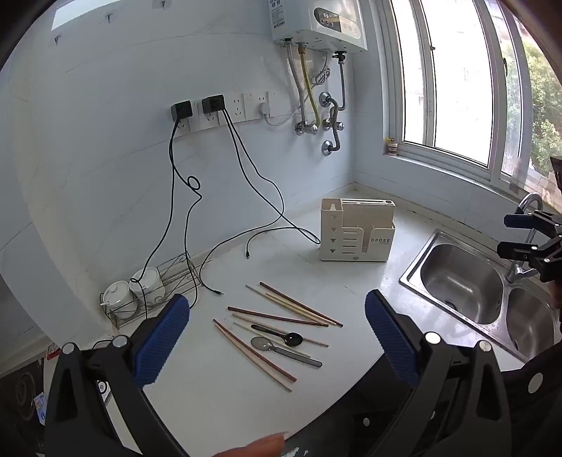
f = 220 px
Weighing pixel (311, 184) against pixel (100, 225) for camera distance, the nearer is pixel (100, 225).
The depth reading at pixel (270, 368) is 377 mm.
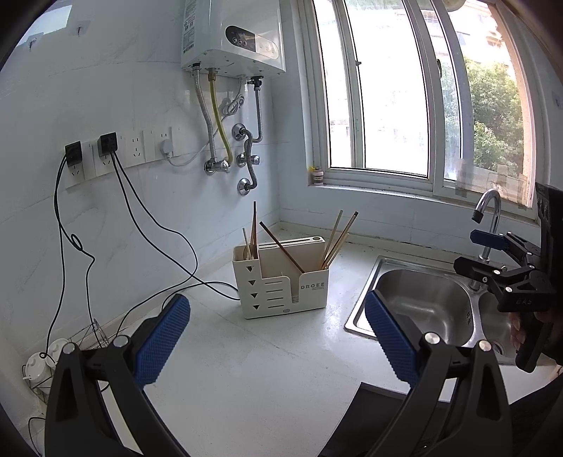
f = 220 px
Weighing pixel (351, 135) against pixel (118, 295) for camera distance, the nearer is pixel (118, 295).
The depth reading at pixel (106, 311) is 419 mm.
